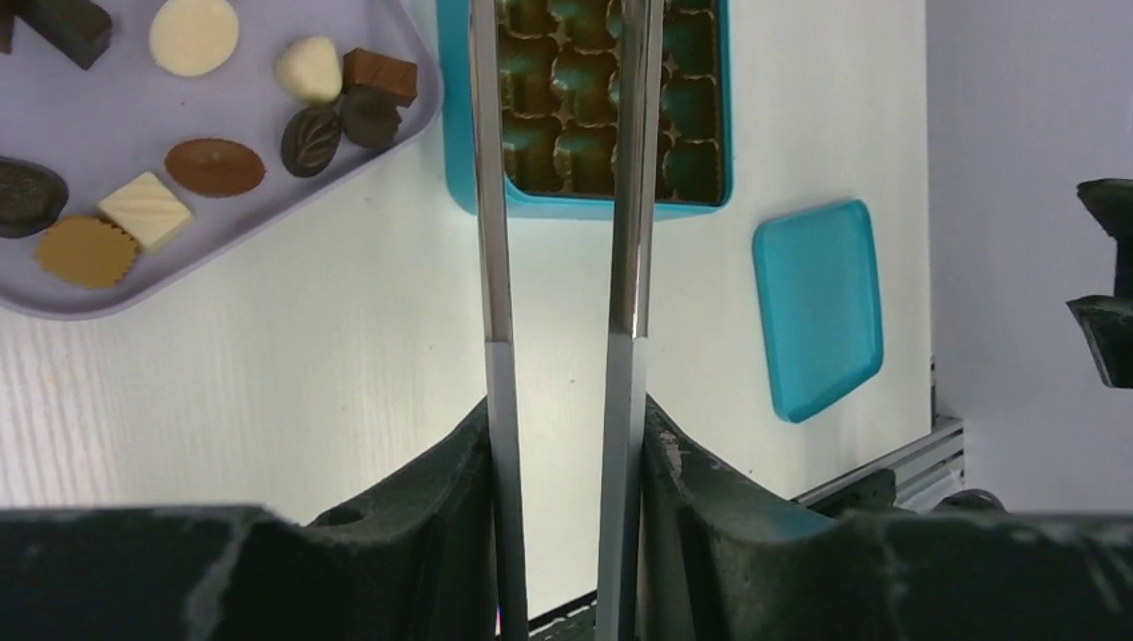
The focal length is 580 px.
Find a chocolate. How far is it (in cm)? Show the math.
Position in the image: (313, 134)
Opposite edges: (311, 107), (311, 176)
Apparent size = 176 − 107 = 69 px
Actual size ≈ 3.2 cm
Depth = focal length × actual size / apparent size = 580 × 3.2 / 69 = 26.9 cm
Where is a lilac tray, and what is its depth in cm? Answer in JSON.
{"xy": [92, 123], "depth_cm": 23.5}
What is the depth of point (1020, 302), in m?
0.705
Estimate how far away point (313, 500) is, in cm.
29.4
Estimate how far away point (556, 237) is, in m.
0.377
